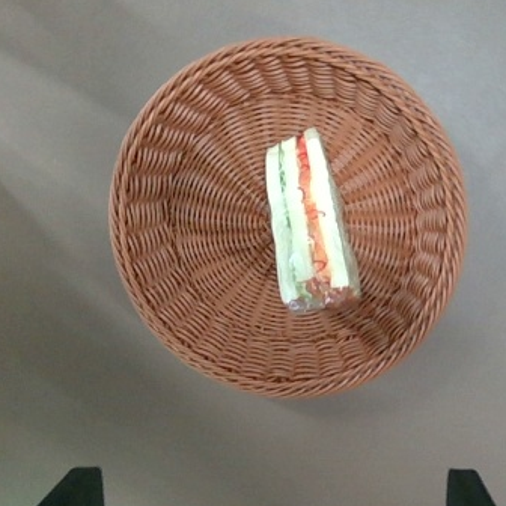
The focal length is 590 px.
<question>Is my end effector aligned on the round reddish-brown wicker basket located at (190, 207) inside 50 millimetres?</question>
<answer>No.</answer>
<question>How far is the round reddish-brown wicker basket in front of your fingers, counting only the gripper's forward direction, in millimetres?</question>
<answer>Roughly 374 millimetres.</answer>
